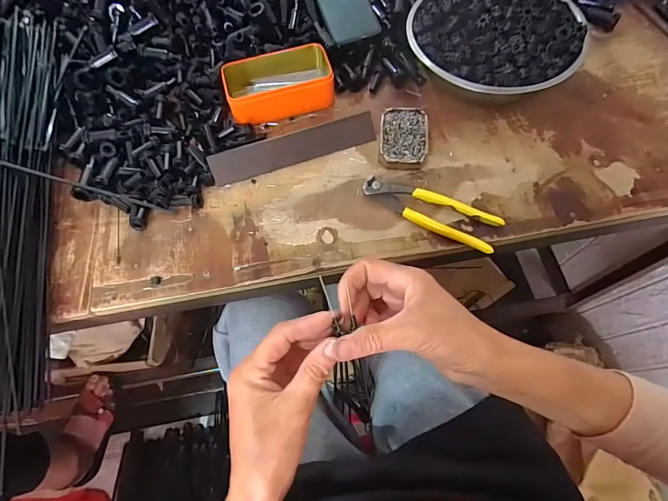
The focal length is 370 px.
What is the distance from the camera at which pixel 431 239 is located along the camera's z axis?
42.8cm

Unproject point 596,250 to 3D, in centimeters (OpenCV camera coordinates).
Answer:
(58.7, -0.1, 82.0)

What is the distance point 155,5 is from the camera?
20.76 inches

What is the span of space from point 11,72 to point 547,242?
0.72 meters

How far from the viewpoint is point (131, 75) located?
514 millimetres

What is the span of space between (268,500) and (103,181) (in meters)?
0.42

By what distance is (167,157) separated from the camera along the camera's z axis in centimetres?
46.6

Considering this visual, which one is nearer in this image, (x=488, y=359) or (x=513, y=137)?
(x=488, y=359)

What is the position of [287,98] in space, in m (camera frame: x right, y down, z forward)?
(-0.063, -0.206, 0.497)

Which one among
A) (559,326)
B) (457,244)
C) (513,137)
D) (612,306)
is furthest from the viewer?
(559,326)

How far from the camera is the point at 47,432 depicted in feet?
2.59

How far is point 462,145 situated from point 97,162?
0.47 m

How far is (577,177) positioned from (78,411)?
42.61 inches

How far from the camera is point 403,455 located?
0.45 m

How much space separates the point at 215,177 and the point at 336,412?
0.34 metres

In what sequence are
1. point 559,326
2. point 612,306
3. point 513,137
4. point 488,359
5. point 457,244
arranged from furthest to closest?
1. point 559,326
2. point 612,306
3. point 513,137
4. point 457,244
5. point 488,359

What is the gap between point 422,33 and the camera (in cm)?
48.1

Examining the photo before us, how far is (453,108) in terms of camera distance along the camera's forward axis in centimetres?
50.3

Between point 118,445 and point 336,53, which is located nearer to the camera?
point 336,53

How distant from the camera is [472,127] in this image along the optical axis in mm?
490

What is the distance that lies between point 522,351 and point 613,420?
92 mm

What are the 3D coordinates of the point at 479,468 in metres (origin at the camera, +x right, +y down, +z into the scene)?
(0.173, 0.260, 0.436)
